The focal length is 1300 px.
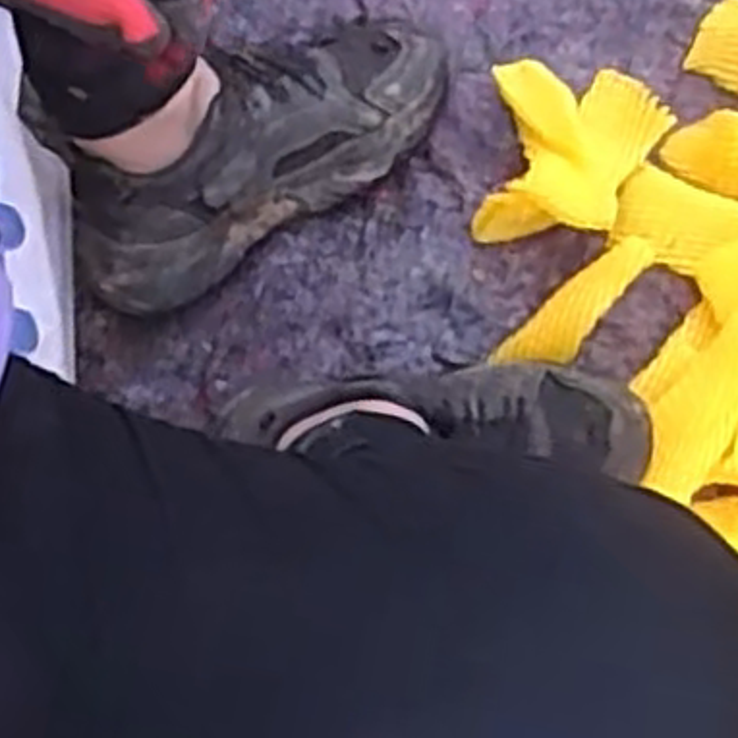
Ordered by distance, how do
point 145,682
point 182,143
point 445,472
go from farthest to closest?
point 182,143, point 445,472, point 145,682

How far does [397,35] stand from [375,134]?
75 mm

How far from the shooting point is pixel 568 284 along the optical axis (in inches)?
34.37

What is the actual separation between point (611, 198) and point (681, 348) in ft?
0.384

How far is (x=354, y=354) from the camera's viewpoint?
0.908 meters

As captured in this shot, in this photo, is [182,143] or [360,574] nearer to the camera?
[360,574]

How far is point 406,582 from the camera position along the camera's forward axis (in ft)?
1.372

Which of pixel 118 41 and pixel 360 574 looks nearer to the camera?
pixel 360 574

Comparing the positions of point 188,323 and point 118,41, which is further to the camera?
point 188,323

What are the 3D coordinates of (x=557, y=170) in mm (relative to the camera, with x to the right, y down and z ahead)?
(124, -130, 844)

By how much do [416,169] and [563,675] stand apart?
578 millimetres

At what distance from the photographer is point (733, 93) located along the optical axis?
2.987 feet

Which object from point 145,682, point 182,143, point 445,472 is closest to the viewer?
point 145,682

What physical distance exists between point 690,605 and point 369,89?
0.544 metres

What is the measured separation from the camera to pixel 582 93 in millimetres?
880

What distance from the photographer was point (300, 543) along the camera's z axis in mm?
434

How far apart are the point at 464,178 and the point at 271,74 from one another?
16.0 cm

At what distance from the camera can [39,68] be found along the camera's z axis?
76.6cm

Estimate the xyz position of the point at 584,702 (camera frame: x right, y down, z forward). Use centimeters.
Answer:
(6.3, 9.7, 39.1)

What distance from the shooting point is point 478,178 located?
0.919 metres

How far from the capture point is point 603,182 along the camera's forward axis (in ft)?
2.713

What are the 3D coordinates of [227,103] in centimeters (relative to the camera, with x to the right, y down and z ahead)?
(-9.4, -17.5, 84.5)

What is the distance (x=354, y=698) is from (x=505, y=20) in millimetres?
641
